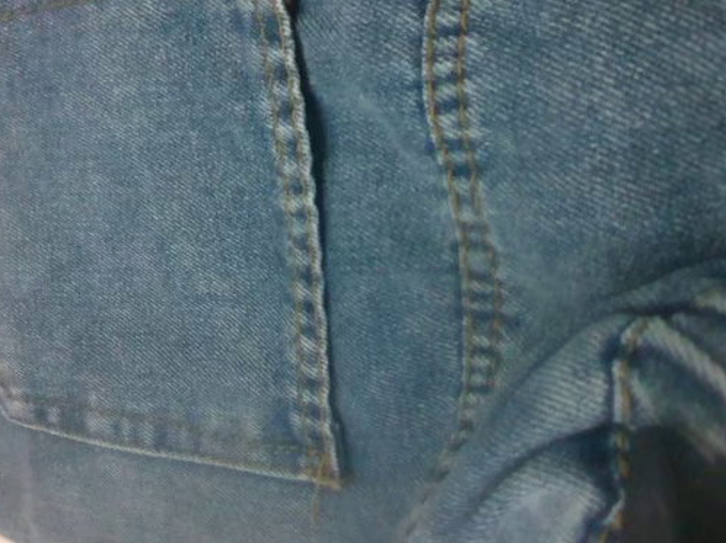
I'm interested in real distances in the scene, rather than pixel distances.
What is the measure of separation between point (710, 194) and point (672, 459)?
5.6 cm

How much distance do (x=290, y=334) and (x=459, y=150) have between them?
0.064 m

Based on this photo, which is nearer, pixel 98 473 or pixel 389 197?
pixel 389 197

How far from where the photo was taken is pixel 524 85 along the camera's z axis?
163 millimetres

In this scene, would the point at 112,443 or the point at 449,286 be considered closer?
the point at 449,286

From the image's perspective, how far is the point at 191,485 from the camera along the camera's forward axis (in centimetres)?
24.1

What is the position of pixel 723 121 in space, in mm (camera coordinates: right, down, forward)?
(60, -25, 147)

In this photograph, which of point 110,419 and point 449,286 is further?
point 110,419

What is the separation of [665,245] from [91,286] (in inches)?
6.02

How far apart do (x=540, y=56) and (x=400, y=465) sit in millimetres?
96

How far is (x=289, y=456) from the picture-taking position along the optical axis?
22.0 cm

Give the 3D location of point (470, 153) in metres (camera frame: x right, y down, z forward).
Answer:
(0.021, -0.023, 0.172)

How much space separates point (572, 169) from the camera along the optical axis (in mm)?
163

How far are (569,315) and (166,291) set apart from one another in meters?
0.107

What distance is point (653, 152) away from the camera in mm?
154

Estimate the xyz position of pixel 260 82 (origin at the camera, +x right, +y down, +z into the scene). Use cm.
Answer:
(-2.2, -4.2, 19.3)

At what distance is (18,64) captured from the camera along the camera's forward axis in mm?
232

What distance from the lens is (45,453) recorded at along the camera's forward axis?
0.271 metres

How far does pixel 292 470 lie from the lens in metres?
0.220

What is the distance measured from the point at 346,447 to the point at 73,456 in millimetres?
99

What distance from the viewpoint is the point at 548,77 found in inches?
6.34
